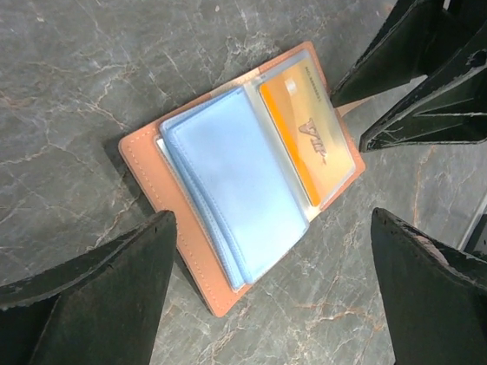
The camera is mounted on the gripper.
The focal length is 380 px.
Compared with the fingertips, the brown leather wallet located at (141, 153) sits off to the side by 6 cm to the left.
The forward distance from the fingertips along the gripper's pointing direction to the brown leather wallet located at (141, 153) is 3 cm.
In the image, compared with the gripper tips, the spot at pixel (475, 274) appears lower.
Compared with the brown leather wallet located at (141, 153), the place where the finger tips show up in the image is lower.
